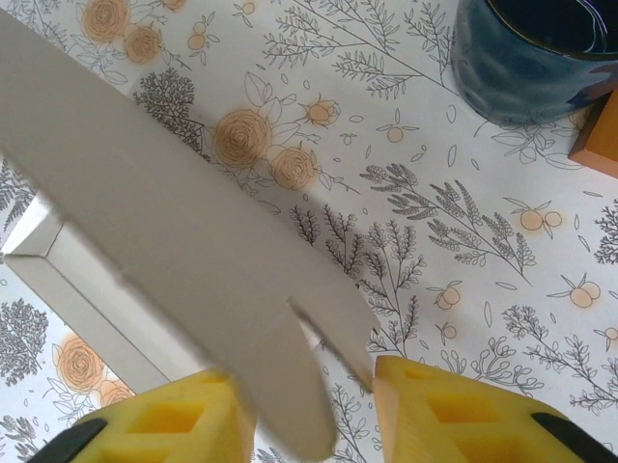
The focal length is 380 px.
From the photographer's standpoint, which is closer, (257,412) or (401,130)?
(257,412)

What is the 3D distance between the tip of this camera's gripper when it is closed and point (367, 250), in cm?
13.8

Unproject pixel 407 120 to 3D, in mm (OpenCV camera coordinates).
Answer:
(57, -66, 224)

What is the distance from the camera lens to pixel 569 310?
20.0cm

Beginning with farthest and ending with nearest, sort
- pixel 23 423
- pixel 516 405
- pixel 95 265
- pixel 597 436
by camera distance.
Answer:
pixel 23 423 > pixel 95 265 > pixel 597 436 > pixel 516 405

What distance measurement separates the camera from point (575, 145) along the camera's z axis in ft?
0.659

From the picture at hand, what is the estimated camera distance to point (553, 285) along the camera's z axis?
7.95 inches

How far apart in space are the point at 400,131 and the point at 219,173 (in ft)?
0.385

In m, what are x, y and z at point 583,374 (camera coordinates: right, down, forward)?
(0.143, 0.076, 0.197)

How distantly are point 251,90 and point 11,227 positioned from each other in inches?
8.41

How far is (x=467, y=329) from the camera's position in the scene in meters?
0.210

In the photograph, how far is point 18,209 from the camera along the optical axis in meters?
0.284

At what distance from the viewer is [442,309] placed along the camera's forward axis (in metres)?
0.214

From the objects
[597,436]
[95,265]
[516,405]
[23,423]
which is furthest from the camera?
[23,423]

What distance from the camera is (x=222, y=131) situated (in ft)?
0.820

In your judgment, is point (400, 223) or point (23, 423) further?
point (23, 423)

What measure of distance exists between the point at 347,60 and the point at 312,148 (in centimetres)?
5.9

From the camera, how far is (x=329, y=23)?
0.238 meters

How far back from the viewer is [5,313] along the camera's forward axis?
0.281 meters

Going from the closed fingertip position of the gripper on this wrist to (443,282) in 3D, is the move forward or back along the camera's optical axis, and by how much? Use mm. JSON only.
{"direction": "forward", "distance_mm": 121}

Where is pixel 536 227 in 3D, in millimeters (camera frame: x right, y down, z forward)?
(123, -2, 205)

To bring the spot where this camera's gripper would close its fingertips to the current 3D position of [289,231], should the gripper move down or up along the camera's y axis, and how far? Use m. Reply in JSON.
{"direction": "up", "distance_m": 0.035}

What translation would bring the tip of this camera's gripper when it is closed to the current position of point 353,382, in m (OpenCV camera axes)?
(0.024, 0.054, 0.130)

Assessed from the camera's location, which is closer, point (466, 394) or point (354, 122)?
point (466, 394)

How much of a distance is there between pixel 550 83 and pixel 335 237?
0.429 ft

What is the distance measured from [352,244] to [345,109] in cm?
8.3

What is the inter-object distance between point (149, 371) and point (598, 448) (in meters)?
0.254
